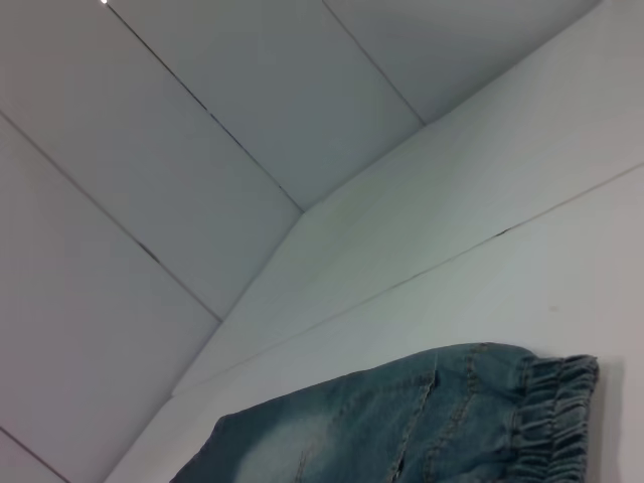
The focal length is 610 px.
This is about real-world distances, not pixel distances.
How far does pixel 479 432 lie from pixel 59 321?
0.815 m

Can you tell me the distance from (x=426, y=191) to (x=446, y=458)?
547 mm

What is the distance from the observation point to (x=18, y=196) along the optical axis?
102.4 cm

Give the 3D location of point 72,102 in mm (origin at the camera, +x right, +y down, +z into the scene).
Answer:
(-474, -265, 1145)

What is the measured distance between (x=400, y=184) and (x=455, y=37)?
29.5 centimetres

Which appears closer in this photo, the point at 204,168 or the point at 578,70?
the point at 578,70

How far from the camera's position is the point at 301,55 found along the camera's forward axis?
1220 millimetres

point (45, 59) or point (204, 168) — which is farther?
point (204, 168)

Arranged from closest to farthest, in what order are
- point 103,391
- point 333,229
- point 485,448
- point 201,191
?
point 485,448 < point 103,391 < point 333,229 < point 201,191

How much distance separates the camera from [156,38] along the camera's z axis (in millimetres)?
1281

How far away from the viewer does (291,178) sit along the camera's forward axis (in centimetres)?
140.0

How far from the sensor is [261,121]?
133.7 cm

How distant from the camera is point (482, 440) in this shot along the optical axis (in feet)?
1.192

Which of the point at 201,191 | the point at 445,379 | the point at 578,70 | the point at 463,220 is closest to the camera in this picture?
the point at 445,379

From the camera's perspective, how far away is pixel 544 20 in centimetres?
100.5

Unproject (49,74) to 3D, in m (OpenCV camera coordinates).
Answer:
(-0.511, -0.312, 1.132)

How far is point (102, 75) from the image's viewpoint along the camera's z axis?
120.3 centimetres

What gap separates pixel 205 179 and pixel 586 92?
797 millimetres

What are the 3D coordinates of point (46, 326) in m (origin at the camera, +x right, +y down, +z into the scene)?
(-0.447, 0.131, 0.980)

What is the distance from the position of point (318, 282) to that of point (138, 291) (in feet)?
1.223

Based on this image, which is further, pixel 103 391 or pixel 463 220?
pixel 103 391

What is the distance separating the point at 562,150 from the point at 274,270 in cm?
68.8

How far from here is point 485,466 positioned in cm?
34.1
